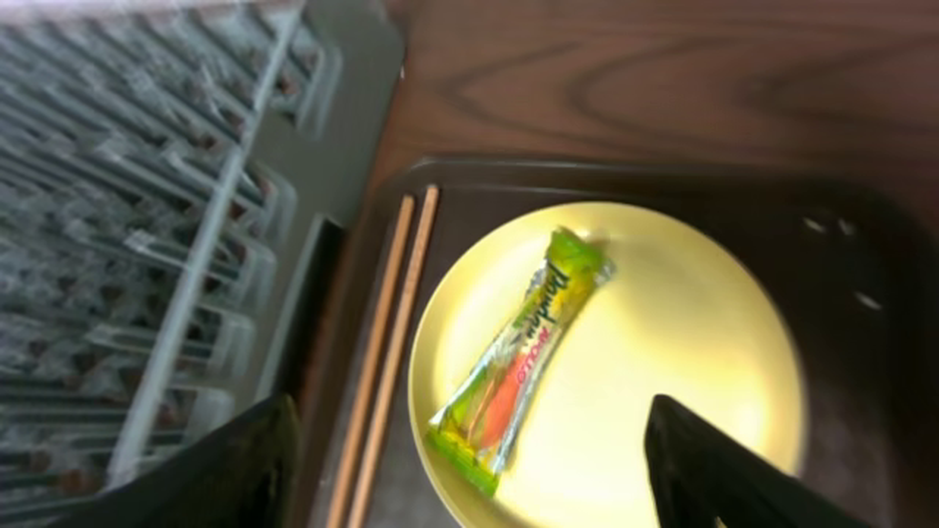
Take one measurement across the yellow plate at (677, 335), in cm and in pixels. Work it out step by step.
Actual size ≈ 18.6 cm
Edge pixels: (411, 365), (795, 365)
Size in pixels = 795 - 411 = 384 px
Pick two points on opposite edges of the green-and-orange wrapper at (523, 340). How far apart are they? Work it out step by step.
Actual size ≈ 13.7 cm
Edge pixels: (456, 467), (578, 238)
Size in pixels = √((578 - 456)² + (467 - 238)²) = 259 px
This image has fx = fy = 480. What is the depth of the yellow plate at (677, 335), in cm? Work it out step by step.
Depth = focal length × actual size / size in pixels = 480 × 18.6 / 384 = 23.2 cm
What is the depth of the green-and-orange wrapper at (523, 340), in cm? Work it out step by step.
Depth = focal length × actual size / size in pixels = 480 × 13.7 / 259 = 25.4 cm
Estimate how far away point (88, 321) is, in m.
0.36
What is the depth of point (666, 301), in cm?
24.7
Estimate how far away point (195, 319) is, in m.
0.23
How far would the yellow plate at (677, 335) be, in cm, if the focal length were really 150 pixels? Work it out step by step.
Depth = focal length × actual size / size in pixels = 150 × 18.6 / 384 = 7.3 cm
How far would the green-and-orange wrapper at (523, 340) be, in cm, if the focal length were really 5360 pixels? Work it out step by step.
Depth = focal length × actual size / size in pixels = 5360 × 13.7 / 259 = 283.5 cm
